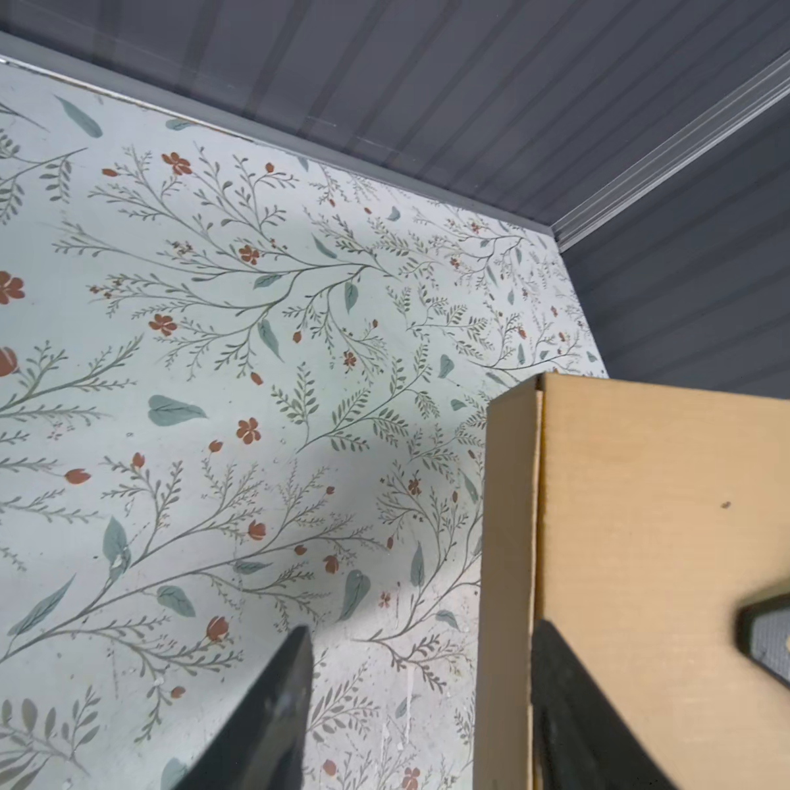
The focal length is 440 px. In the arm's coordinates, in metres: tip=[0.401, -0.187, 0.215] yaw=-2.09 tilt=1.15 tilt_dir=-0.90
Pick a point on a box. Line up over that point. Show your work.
Box: at (678, 521)
Going straight down, the gripper lands at: (172, 666)
Gap right in the picture ≈ 0.093 m
Gap up in the picture ≈ 0.037 m
Picture right, in the arm's axes = (cos(yaw), sin(yaw)) = (cos(-2.09), sin(-2.09)) = (-0.496, -0.868)
Picture up, in the arm's axes = (-sin(yaw), cos(yaw)) = (0.868, -0.496)
Move = gap right × picture right + gap up × picture up = 0.093 × (-0.496, -0.868) + 0.037 × (0.868, -0.496) = (-0.014, -0.099) m
New position = tip + move = (0.401, -0.187) + (-0.014, -0.099) = (0.387, -0.286) m
Length of the move = √((-0.014)² + (-0.099)²) = 0.100 m
Lined up already (within 0.02 m)? 0.100 ≥ 0.02, so no
